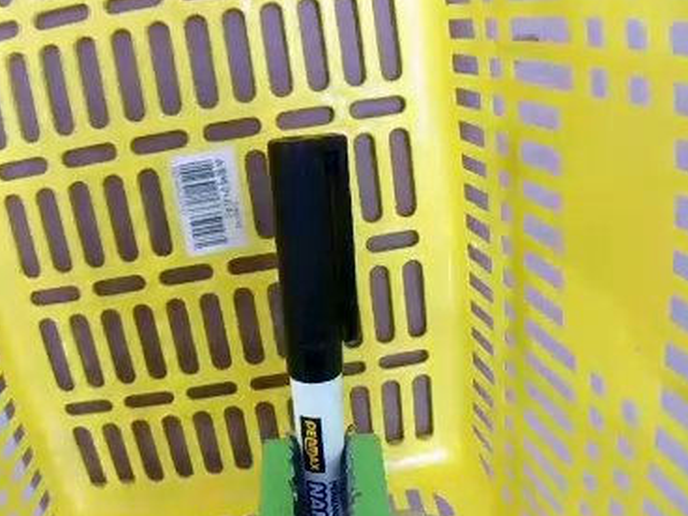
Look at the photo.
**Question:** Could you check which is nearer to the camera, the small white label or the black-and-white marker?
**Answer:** the black-and-white marker

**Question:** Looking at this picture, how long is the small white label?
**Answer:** 4 cm

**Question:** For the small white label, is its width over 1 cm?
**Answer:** yep

